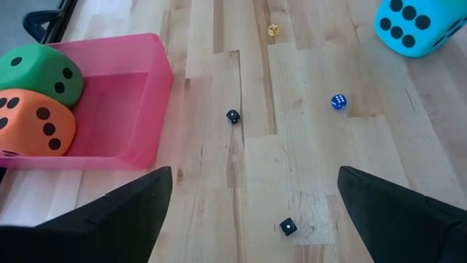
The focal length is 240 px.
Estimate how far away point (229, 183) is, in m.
0.284
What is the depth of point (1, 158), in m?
0.283
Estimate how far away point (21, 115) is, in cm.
28.3
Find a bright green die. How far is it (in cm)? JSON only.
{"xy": [38, 69], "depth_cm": 32.0}
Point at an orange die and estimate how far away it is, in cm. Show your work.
Pixel: (38, 123)
Opposite edges: (37, 93), (37, 155)
Apparent size = 155 - 93 = 62 px
Actual size ≈ 8.1 cm
Depth = focal length · actual size / apparent size = 240 · 8.1 / 62 = 31.4 cm
